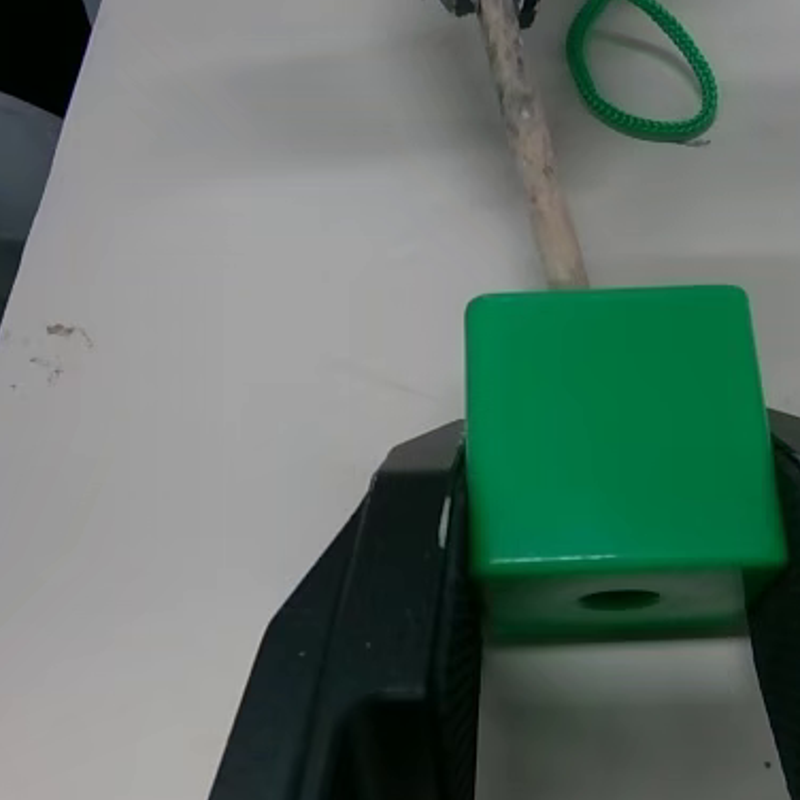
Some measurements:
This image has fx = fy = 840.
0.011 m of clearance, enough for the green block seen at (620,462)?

no

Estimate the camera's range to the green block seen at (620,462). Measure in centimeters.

~7.6 cm

